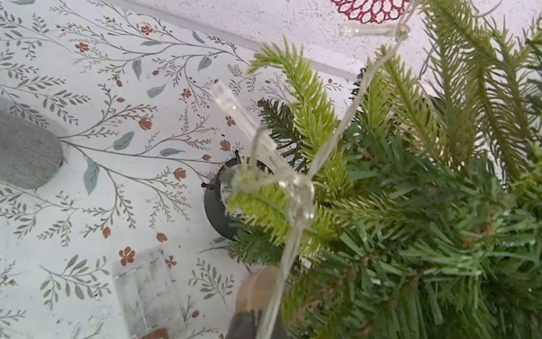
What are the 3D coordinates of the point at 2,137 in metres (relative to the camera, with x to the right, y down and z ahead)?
(-0.257, -0.030, 0.340)

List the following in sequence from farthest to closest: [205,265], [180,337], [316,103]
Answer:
[205,265] → [180,337] → [316,103]

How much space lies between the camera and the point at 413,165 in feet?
0.550

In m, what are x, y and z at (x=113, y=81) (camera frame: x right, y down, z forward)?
(-0.201, -0.106, 0.449)

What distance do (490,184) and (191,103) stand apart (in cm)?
39.6

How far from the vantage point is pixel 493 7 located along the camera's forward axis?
0.544 meters

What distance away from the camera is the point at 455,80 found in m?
0.186

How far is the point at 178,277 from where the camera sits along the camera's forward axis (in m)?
0.397

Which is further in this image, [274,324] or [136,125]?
[136,125]

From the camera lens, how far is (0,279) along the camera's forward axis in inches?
13.03

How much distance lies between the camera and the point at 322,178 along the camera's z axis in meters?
0.176

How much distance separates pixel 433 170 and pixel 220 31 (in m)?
0.463

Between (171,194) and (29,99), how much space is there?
0.619ft

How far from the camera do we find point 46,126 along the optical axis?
1.297ft

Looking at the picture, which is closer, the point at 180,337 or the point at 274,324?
the point at 274,324

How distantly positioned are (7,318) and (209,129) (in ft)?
0.892

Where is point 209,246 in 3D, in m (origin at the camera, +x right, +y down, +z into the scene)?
(-0.072, 0.079, 0.422)

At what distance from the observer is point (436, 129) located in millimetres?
182

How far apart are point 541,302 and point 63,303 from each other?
0.362 metres

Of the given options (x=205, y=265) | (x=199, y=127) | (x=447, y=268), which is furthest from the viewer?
(x=199, y=127)

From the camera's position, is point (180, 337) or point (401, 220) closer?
point (401, 220)

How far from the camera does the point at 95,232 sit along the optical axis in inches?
14.88

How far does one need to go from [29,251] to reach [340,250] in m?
0.317
